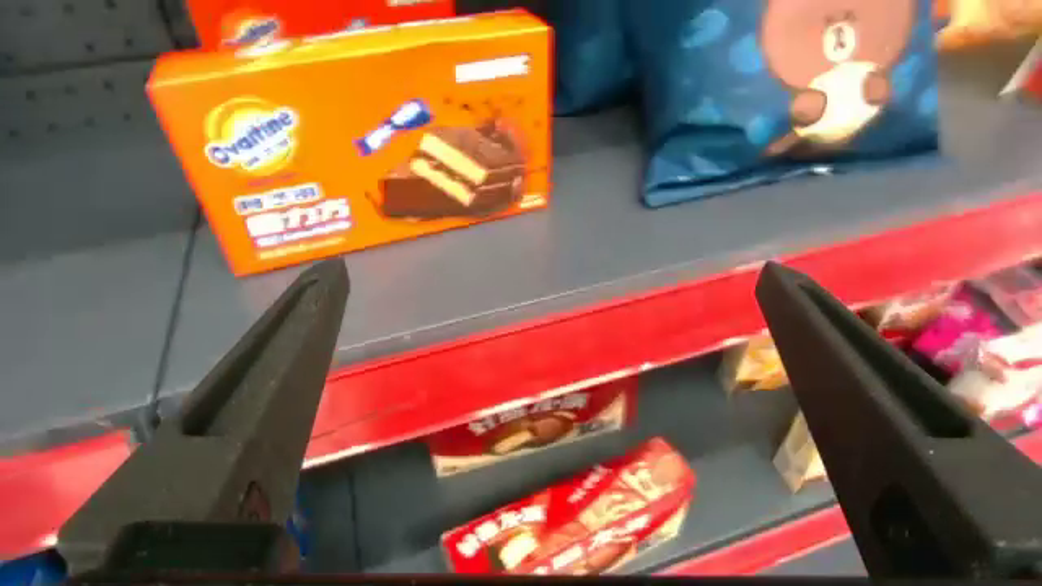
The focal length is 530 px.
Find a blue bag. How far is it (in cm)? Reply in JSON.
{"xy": [790, 82], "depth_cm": 29.0}
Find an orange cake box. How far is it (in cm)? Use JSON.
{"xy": [360, 137], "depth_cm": 25.6}
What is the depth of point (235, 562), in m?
0.058
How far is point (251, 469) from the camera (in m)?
0.075
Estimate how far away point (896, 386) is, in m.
0.086
